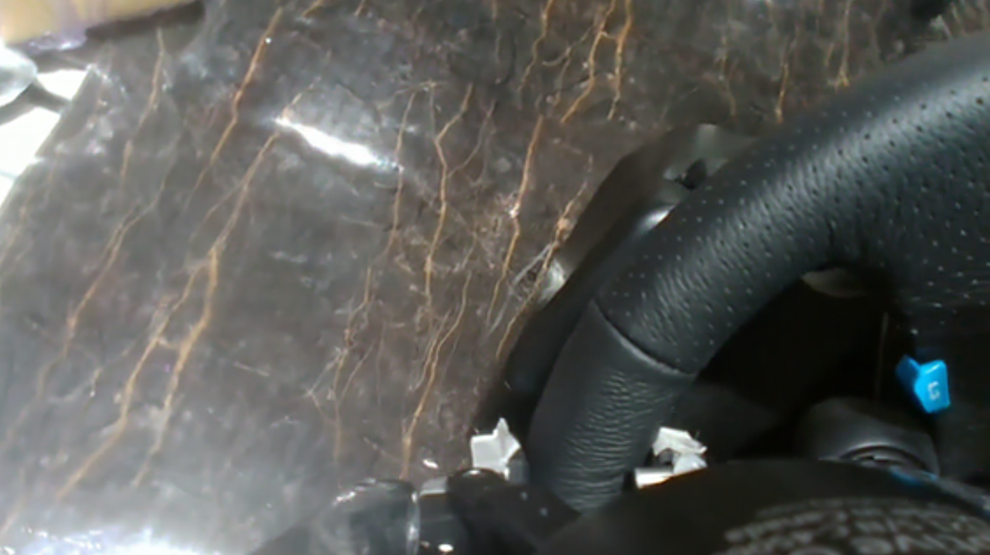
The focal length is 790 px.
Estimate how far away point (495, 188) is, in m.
0.399
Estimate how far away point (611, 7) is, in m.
0.466
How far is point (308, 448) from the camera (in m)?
0.328
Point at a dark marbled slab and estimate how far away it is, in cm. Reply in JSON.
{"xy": [254, 280], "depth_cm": 35.1}
